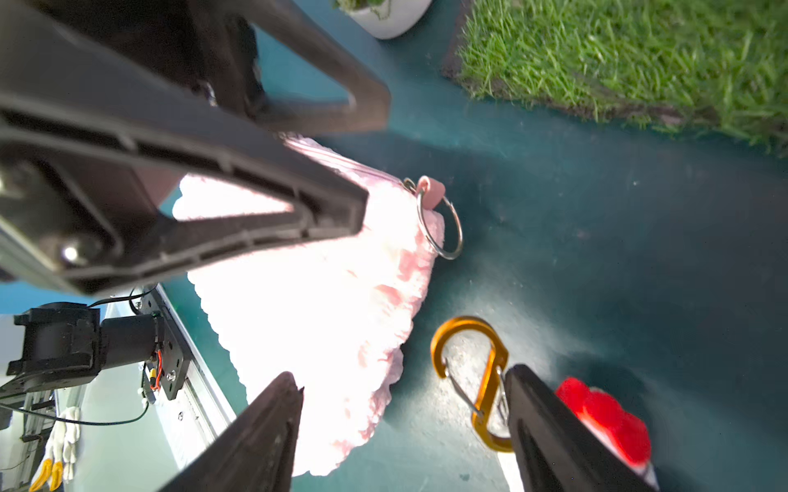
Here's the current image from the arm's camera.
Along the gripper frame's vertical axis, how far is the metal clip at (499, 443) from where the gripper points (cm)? Move the gripper 7.1 cm down.
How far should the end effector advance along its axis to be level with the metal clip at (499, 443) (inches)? Estimated 0.9 in.
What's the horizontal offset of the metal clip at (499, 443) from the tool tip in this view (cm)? Looks like 5.5 cm to the right.
